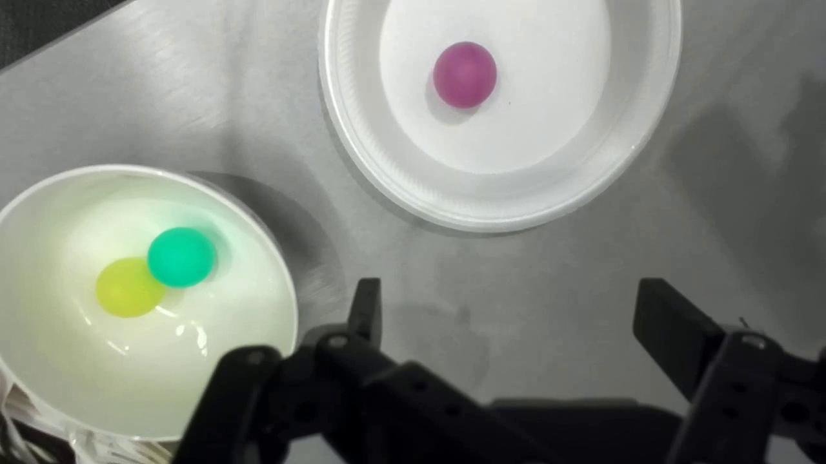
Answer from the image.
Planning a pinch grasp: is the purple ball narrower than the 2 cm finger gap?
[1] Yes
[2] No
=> [2] No
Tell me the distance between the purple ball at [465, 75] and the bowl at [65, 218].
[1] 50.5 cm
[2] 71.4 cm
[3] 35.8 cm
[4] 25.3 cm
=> [4] 25.3 cm
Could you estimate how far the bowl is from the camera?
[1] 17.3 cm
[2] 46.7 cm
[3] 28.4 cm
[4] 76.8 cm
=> [3] 28.4 cm
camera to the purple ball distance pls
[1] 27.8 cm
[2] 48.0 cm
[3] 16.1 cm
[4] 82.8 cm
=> [1] 27.8 cm
